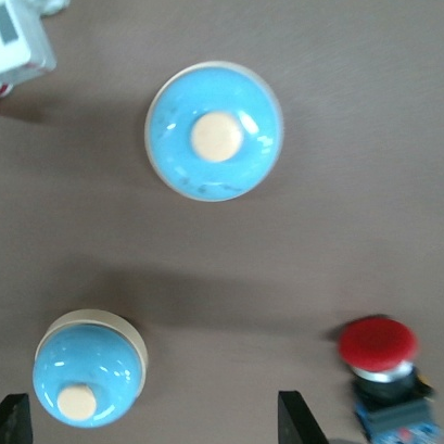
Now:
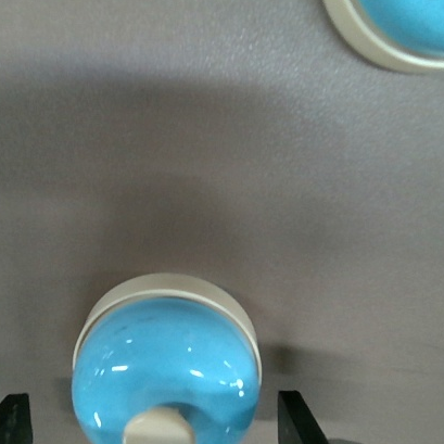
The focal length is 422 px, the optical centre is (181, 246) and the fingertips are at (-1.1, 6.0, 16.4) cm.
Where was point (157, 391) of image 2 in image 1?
[78, 376]
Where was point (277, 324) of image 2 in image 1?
[157, 337]
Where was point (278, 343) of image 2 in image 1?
[160, 349]
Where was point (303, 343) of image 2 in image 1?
[171, 348]
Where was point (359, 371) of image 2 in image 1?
[207, 363]
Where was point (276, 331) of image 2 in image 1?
[157, 342]
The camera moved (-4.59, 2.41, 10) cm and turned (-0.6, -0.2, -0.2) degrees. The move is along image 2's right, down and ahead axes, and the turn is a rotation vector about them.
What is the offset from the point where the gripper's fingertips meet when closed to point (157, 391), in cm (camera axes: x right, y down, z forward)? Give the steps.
Match in image 1: (78, 376)
Lens distortion: small
With the camera's turn undone = (78, 376) rotated by (0.6, 0.2, 0.2) degrees = (79, 371)
Parallax in x = 79 − 157 = -78 px
Pixels from centre = 79 − 181 = -102 px
Depth = (focal length × move right − pixels from centre × move ahead) / parallax = (422 × (-4.59) − (-102) × 10) / (-78) = (-1936.98 − (-1020)) / (-78) = -916.98 / (-78) = 11.8 cm
Right of the camera = (x − centre x) × depth / focal length = (157 − 181) × 11.8 / 422 = -0.7 cm
Down from the camera = (y − centre y) × depth / focal length = (391 − 246) × 11.8 / 422 = 4.1 cm
From the fingertips = (right, down, depth) − fingertips = (-0.7, 4.1, 11.8) − (-1.1, 6.0, 16.4) = (0.4, -1.9, -4.6) cm
Between the fingers? no
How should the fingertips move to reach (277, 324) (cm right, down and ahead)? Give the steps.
Match in image 1: (157, 337)
Lens distortion: small
With the camera's turn undone = (157, 337) rotated by (0.6, 0.2, 0.2) degrees = (158, 332)
Parallax in x = 158 − 277 = -119 px
Pixels from centre = 158 − 181 = -23 px
Depth = (focal length × move right − pixels from centre × move ahead) / parallax = (422 × (-4.59) − (-23) × 10) / (-119) = (-1936.98 − (-230)) / (-119) = -1706.98 / (-119) = 14.3 cm
Right of the camera = (x − centre x) × depth / focal length = (277 − 181) × 14.3 / 422 = 3.3 cm
Down from the camera = (y − centre y) × depth / focal length = (324 − 246) × 14.3 / 422 = 2.6 cm
From the fingertips = (right, down, depth) − fingertips = (3.3, 2.6, 14.3) − (-1.1, 6.0, 16.4) = (4.4, -3.4, -2.1) cm
Between the fingers? no
